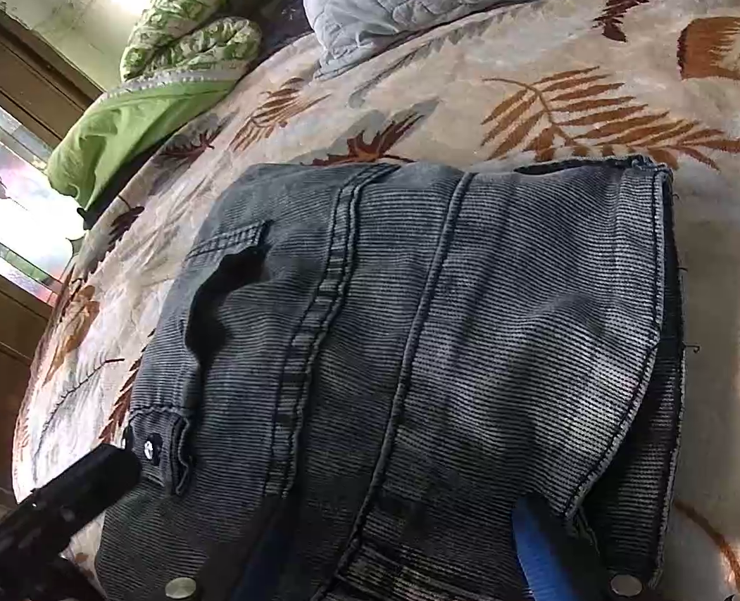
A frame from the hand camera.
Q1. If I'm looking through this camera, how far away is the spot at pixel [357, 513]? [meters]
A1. 0.111

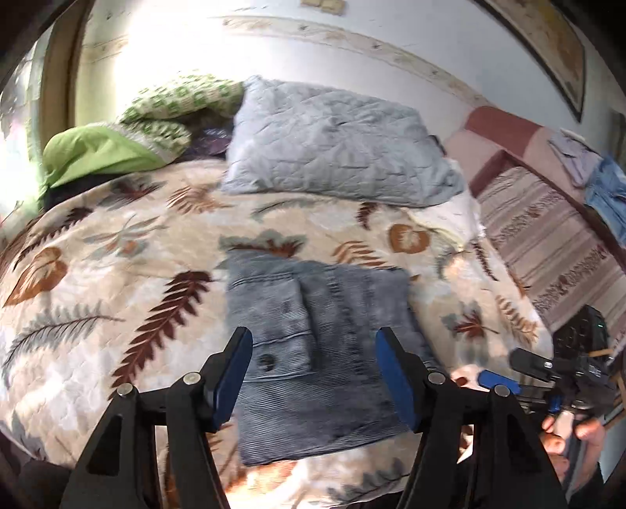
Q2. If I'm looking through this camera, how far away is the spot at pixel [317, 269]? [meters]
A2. 0.278

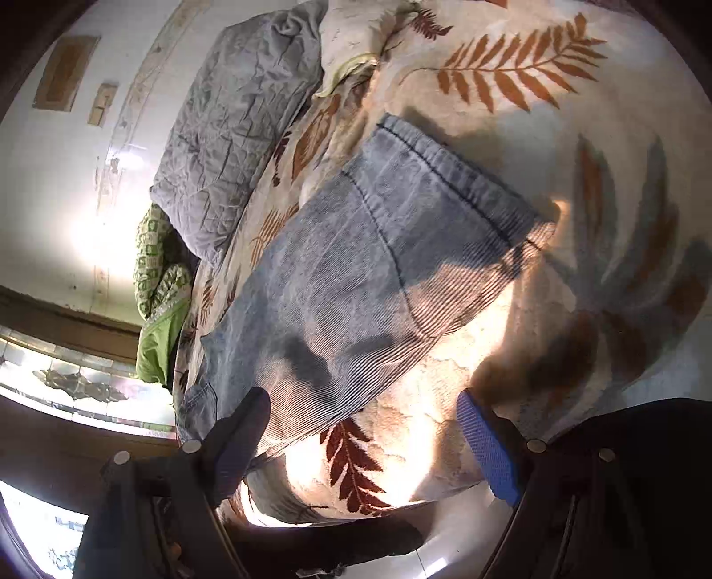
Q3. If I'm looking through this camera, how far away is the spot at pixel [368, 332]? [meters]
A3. 0.149

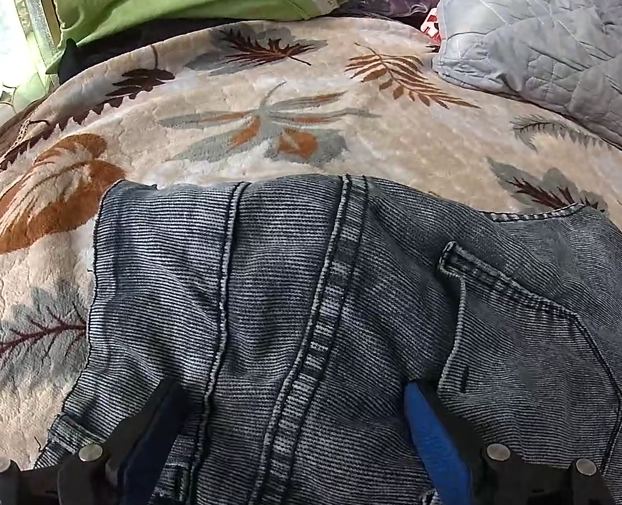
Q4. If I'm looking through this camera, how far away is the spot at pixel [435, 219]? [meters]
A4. 0.129

